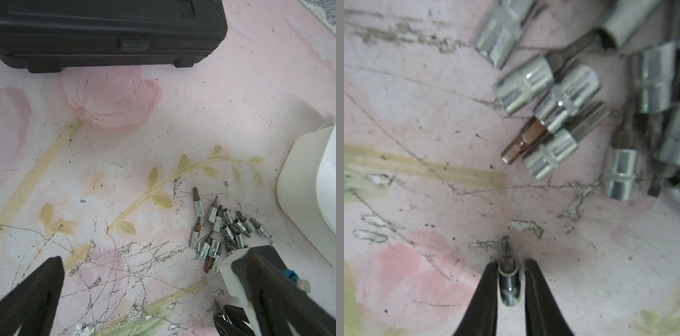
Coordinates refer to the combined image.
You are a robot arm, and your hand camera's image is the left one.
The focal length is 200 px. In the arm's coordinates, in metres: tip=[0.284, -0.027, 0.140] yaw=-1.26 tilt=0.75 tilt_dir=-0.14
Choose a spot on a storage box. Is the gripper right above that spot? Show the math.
Storage box: at (302, 204)
Going straight down, the gripper lands at: (111, 230)
Gap right in the picture: about 0.240 m
Gap up in the picture: about 0.024 m
Picture right, in the arm's axes = (cos(yaw), sin(yaw)) = (cos(-1.26), sin(-1.26)) = (0.306, -0.952)
Picture up, in the arm's axes = (-sin(yaw), cos(yaw)) = (0.952, 0.306)
Move = gap right * picture right + gap up * picture up = 0.240 * (0.306, -0.952) + 0.024 * (0.952, 0.306) = (0.096, -0.221) m
New position = tip + move = (0.284, -0.027) + (0.096, -0.221) = (0.380, -0.248) m
Distance to move = sqrt(0.096^2 + (-0.221)^2) = 0.241 m
Lined up (within 0.02 m)? 0.241 >= 0.02, so no
